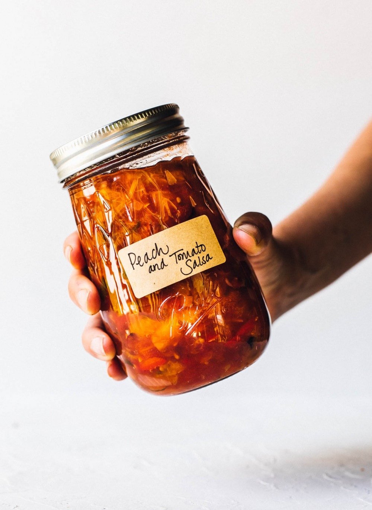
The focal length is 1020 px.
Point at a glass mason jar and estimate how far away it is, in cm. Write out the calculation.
Location: (163, 255)
Endpoints: (110, 124), (212, 381)
Apparent size = sqrt((212 - 110)^2 + (381 - 124)^2) = 277 px
Real size ≈ 13.8 cm
Distance = focal length * real size / apparent size = 1020 * 13.8 / 277 = 50.8 cm
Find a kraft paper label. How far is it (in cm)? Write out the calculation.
Location: (171, 256)
Endpoints: (126, 273), (216, 237)
Apparent size = sqrt((216 - 126)^2 + (273 - 237)^2) = 97 px
Real size ≈ 4.7 cm
Distance = focal length * real size / apparent size = 1020 * 4.7 / 97 = 49.4 cm
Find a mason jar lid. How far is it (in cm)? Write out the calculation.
Location: (115, 139)
Endpoints: (54, 165), (179, 113)
Apparent size = sqrt((179 - 54)^2 + (165 - 113)^2) = 135 px
Real size ≈ 6.7 cm
Distance = focal length * real size / apparent size = 1020 * 6.7 / 135 = 50.6 cm
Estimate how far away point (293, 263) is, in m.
0.646
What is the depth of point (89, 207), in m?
0.516
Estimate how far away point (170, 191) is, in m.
0.504
